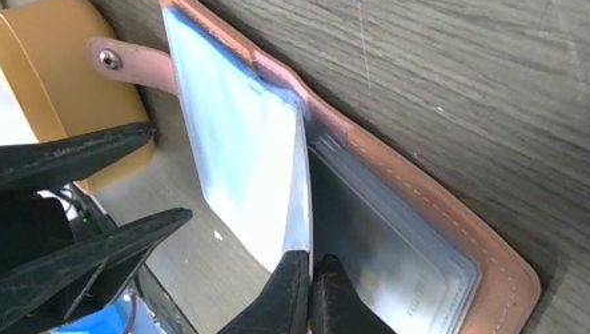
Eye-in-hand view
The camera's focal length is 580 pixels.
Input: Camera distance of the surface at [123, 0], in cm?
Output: About 26.3 centimeters from the camera.
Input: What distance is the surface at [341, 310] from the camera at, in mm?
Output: About 99 millimeters.
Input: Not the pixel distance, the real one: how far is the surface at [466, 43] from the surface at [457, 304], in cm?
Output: roughly 5.9 centimeters
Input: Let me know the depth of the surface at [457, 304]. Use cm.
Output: I'd say 12.9 centimeters.
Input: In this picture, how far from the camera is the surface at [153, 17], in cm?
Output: Maybe 23.9 centimeters.
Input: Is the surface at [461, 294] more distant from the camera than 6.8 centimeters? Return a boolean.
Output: True
